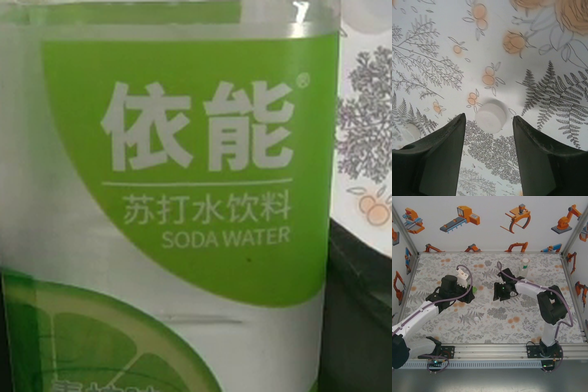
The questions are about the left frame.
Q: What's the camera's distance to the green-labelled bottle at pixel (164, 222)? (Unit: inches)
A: Approximately 3.5 inches
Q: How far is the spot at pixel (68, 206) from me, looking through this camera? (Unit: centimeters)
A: Approximately 8.9 centimeters
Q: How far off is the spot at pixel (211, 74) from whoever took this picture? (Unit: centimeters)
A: Approximately 8.3 centimeters
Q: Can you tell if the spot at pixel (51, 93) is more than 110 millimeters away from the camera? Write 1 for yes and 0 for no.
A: 0
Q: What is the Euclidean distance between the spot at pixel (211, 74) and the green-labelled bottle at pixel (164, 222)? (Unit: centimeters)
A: Approximately 2.2 centimeters
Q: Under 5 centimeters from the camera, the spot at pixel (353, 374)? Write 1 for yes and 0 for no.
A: 0
